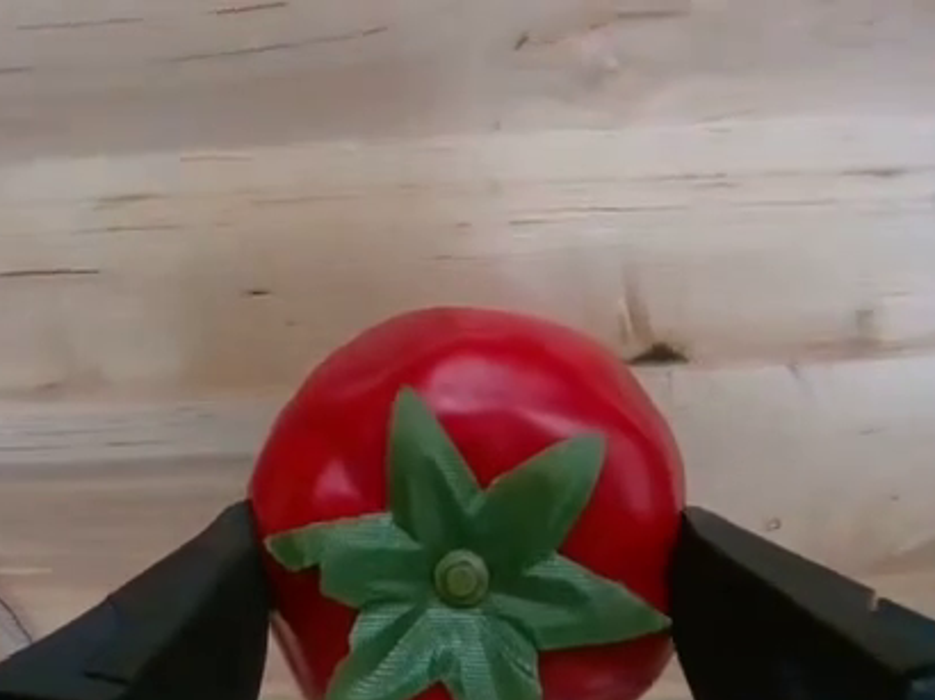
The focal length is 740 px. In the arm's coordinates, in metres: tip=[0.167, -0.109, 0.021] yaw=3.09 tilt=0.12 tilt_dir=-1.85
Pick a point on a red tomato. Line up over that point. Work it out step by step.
Red tomato: at (466, 548)
Where the gripper would land: (484, 540)
Error right in the image ≈ -0.004 m
Error up in the image ≈ 0.007 m
Image right, in the arm's axes = (cos(yaw), sin(yaw)) = (cos(3.09), sin(3.09)) = (-0.999, 0.052)
Image up, in the arm's axes = (-sin(yaw), cos(yaw)) = (-0.052, -0.999)
Move = error right * image right + error up * image up = -0.004 * (-0.999, 0.052) + 0.007 * (-0.052, -0.999) = (0.004, -0.007) m
New position = tip + move = (0.167, -0.109) + (0.004, -0.007) = (0.171, -0.116) m
Length of the move = sqrt(0.004^2 + (-0.007)^2) = 0.008 m
Lined up before moving (within 0.02 m)? 0.008 < 0.02, so yes
